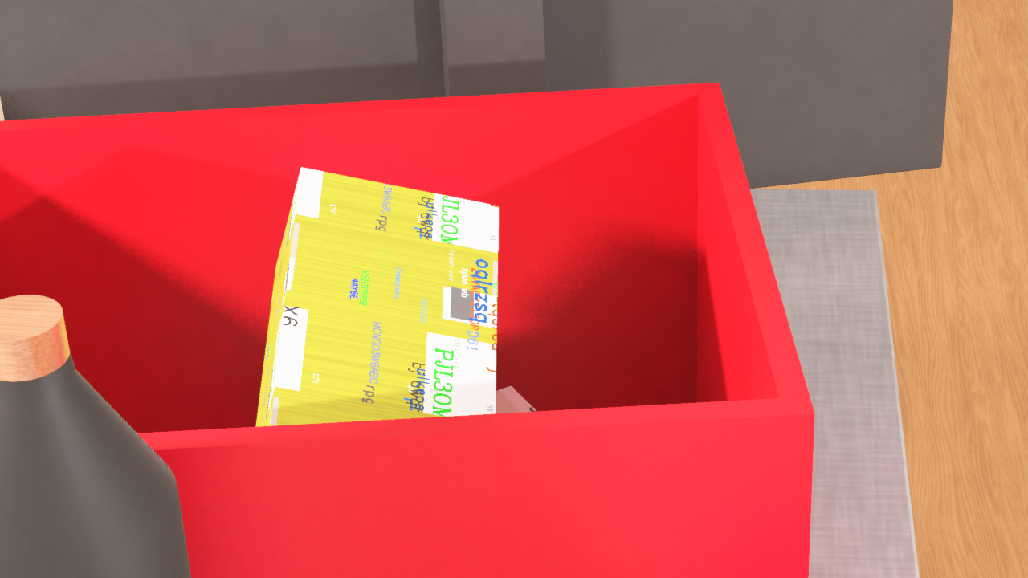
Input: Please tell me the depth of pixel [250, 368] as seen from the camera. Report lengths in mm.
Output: approx. 1111 mm
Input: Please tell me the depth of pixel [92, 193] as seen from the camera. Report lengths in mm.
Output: approx. 1055 mm
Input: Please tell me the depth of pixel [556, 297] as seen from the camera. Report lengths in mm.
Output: approx. 1096 mm
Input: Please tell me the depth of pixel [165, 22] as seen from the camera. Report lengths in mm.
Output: approx. 1154 mm
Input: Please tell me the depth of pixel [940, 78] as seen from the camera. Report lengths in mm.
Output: approx. 1250 mm
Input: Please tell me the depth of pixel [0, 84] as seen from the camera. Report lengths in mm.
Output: approx. 1157 mm
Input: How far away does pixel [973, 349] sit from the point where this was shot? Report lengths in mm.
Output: approx. 2697 mm
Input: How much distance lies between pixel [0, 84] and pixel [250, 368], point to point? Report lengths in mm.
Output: approx. 218 mm
